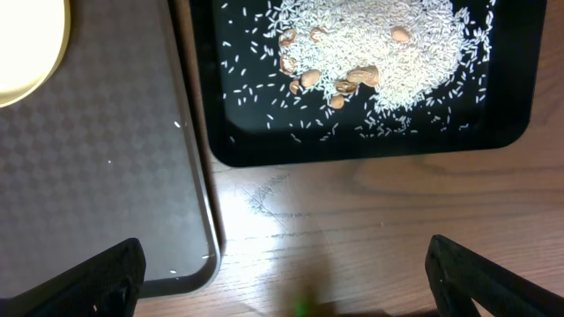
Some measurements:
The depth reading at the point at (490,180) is 11.7 inches.
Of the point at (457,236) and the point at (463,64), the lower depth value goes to the point at (463,64).
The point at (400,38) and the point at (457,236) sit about 8.7 inches from each other.
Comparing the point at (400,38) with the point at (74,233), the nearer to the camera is the point at (400,38).
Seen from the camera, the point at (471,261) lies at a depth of 2.9 inches.
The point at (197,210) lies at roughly 11.7 inches from the camera.
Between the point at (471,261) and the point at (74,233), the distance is 14.1 inches.
